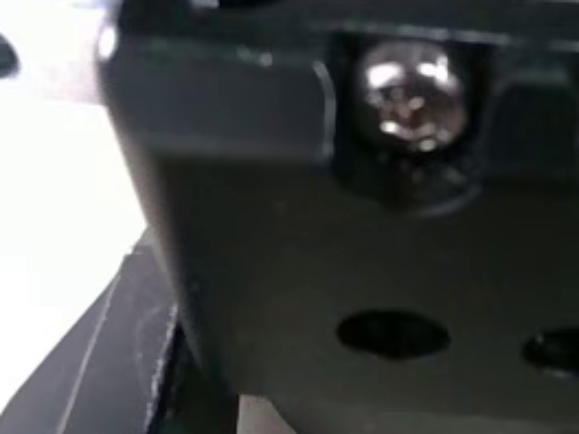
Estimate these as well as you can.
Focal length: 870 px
pixel <334, 413> / pixel <310, 292> distance (cm): 3.1
pixel <501, 413> / pixel <189, 395> distance (cm): 2.4
pixel <459, 432> / pixel <279, 270> distance (cm): 3.4
pixel <38, 421> camera depth (cm): 6.5
depth to pixel <279, 270> (cm): 5.2
